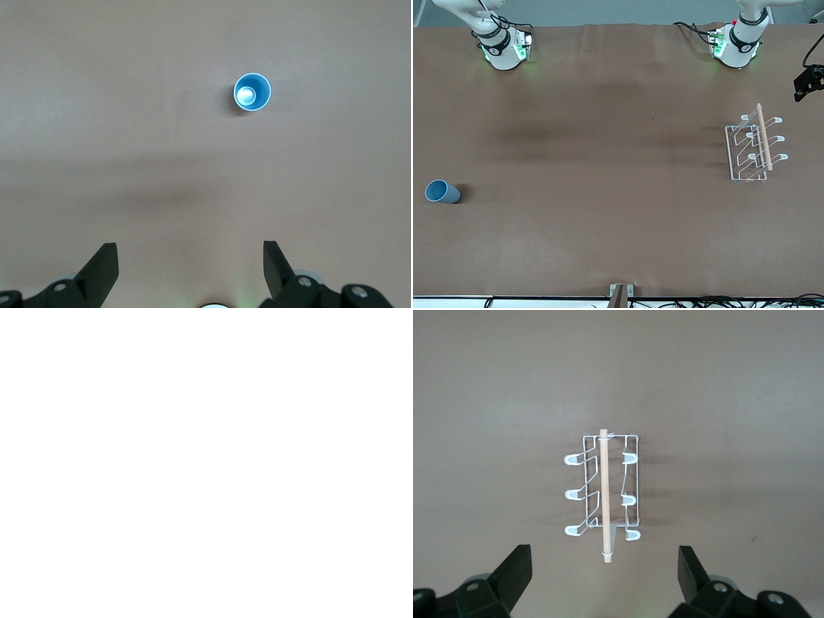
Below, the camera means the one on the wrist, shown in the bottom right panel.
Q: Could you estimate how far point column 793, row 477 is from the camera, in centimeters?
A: 60.8
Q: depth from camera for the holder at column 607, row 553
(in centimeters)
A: 46.1
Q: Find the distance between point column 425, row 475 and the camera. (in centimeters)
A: 64.3
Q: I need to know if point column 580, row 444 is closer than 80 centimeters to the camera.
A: Yes.
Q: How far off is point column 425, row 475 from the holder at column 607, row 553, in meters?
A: 0.537
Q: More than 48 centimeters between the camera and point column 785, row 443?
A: Yes.
